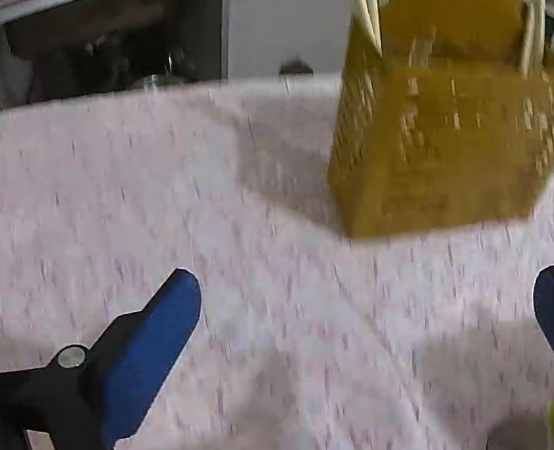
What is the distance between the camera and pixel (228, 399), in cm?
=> 19.7
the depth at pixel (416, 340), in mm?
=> 219
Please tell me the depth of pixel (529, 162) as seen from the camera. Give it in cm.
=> 23.3
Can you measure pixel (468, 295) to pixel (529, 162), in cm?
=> 10.0
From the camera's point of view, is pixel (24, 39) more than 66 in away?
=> No
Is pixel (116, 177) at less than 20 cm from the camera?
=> No
